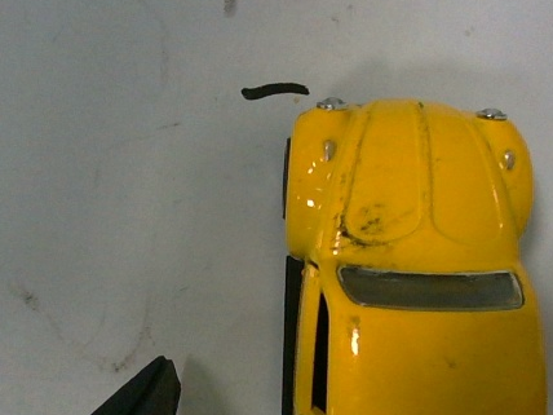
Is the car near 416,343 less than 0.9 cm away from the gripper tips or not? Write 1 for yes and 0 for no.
0
